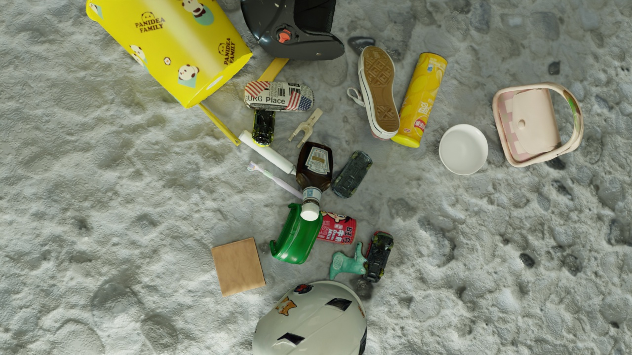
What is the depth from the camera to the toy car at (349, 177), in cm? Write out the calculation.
Edge pixels: (368, 154), (336, 195)
Actual span across the view ≈ 11.9 cm
Span in pixels = sqrt((368 - 336)^2 + (195 - 154)^2) = 52 px
Focal length ≈ 450 px
Depth = focal length * actual span / span in pixels = 450 * 11.9 / 52 = 103.0 cm
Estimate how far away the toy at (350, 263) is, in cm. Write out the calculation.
Edge pixels: (359, 241), (359, 274)
Actual span across the view ≈ 7.5 cm
Span in pixels = 274 - 241 = 33 px
Depth = focal length * actual span / span in pixels = 450 * 7.5 / 33 = 102.3 cm
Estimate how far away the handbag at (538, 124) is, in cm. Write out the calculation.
Edge pixels: (497, 130), (581, 110)
Actual span across the view ≈ 19.2 cm
Span in pixels = sqrt((581 - 497)^2 + (130 - 110)^2) = 86 px
Depth = focal length * actual span / span in pixels = 450 * 19.2 / 86 = 100.5 cm
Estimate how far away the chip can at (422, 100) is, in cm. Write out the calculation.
Edge pixels: (434, 53), (402, 145)
Actual span across the view ≈ 22.8 cm
Span in pixels = sqrt((434 - 402)^2 + (145 - 53)^2) = 97 px
Depth = focal length * actual span / span in pixels = 450 * 22.8 / 97 = 105.8 cm
